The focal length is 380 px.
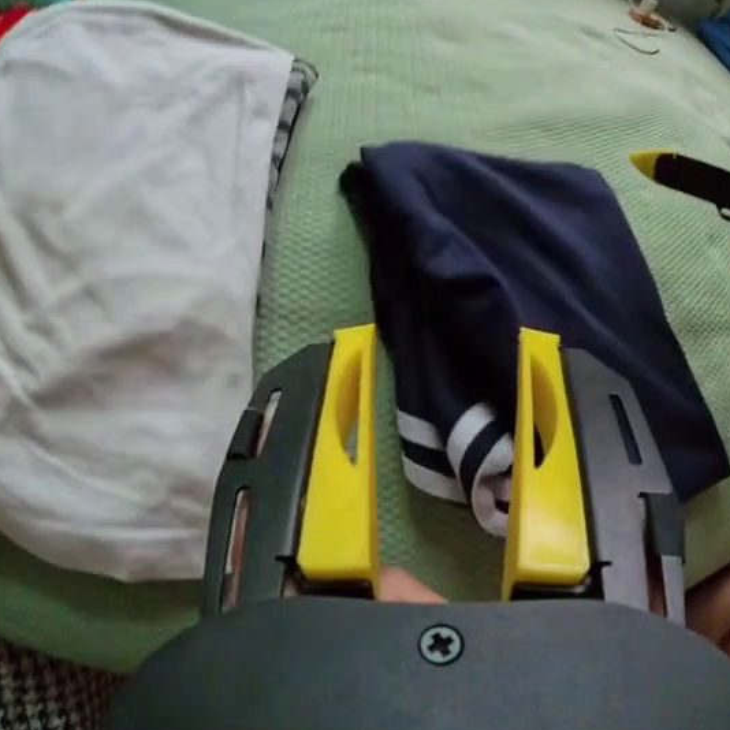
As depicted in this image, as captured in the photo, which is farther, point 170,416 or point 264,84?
point 264,84

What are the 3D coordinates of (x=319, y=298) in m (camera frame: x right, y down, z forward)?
(-0.031, -0.044, 0.257)

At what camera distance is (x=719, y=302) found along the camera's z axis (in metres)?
0.28

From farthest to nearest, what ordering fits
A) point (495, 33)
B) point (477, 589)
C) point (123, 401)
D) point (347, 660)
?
point (495, 33), point (477, 589), point (123, 401), point (347, 660)

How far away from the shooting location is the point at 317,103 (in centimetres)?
31.3

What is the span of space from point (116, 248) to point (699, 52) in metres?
1.53

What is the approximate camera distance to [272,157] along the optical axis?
0.25 meters

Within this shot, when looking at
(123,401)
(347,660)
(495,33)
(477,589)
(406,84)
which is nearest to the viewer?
(347,660)

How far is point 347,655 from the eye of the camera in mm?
48

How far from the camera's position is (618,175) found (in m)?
0.33

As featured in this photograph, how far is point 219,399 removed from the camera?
19.7cm

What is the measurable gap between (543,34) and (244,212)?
2.054 ft

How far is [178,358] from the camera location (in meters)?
0.19

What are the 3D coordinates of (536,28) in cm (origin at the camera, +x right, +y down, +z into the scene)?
(26.0, -58.7, 46.1)

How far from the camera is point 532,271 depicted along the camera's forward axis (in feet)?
0.80

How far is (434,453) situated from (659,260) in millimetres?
301

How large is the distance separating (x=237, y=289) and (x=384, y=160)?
0.15 metres

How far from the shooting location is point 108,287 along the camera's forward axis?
18.0 cm

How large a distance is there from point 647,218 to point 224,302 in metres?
0.40

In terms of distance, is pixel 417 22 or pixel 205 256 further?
pixel 417 22

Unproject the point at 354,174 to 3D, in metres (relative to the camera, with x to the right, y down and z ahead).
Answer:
(-0.013, -0.150, 0.286)

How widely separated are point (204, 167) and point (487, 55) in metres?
0.41

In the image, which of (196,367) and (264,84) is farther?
(264,84)
